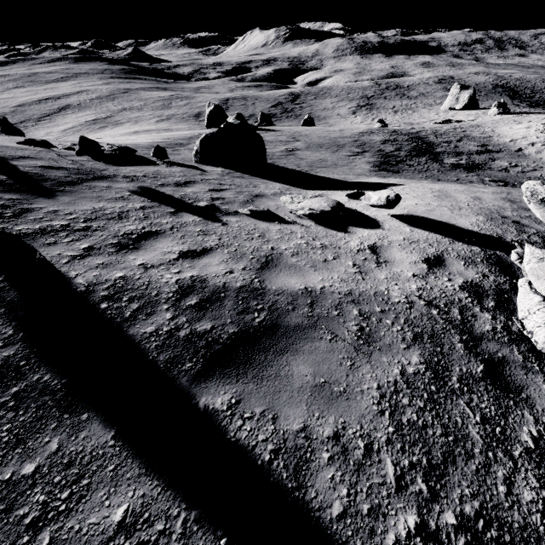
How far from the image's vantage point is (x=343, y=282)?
4098mm

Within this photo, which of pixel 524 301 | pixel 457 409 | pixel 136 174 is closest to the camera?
pixel 457 409

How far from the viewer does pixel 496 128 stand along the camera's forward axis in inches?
1130

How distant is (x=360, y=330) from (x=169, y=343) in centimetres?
221

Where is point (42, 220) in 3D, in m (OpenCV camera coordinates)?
(-3.87, -0.88, 4.58)

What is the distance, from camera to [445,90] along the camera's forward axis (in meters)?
75.4

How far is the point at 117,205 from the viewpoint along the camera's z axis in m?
5.66

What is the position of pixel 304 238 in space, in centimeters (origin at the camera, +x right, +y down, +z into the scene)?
(64, -67, 546)

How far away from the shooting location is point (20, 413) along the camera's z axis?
215 cm

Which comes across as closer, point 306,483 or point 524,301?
point 306,483

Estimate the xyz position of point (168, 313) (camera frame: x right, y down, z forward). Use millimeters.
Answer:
(-1193, 472, 3115)

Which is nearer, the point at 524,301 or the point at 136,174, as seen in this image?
the point at 524,301

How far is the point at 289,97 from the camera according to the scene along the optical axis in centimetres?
7294

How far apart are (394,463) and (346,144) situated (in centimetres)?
2169

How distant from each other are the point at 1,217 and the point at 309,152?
52.9ft

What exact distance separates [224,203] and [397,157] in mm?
15700

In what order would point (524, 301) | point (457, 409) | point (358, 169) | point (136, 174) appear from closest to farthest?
point (457, 409)
point (524, 301)
point (136, 174)
point (358, 169)

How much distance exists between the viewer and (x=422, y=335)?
11.1 feet

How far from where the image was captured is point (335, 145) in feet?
65.3

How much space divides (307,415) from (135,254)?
3.21 m

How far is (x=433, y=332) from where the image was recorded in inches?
135

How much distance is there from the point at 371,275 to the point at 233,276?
223 centimetres

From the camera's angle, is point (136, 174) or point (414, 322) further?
point (136, 174)
